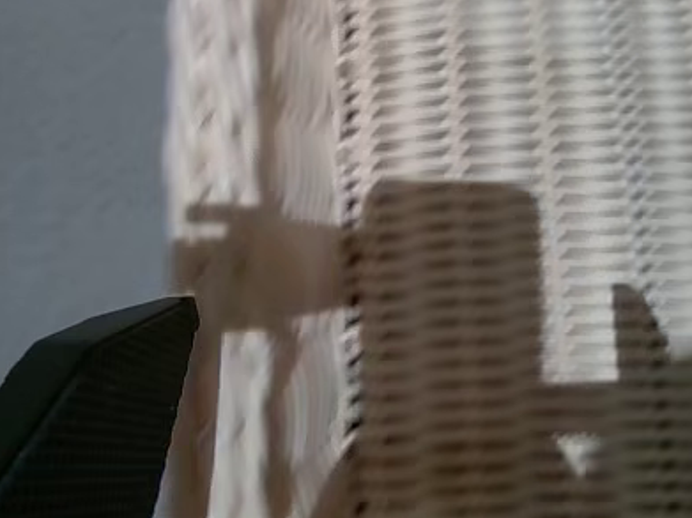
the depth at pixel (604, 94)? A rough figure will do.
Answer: ~8 in
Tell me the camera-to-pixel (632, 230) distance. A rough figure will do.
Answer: ~7 in
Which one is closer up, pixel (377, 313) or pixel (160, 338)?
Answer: Pixel (160, 338)
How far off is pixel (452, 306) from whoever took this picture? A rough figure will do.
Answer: ~7 in
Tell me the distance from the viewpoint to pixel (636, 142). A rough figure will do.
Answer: ~8 in
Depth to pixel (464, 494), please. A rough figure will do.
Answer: ~7 in
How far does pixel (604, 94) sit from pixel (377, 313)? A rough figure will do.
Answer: ~4 in
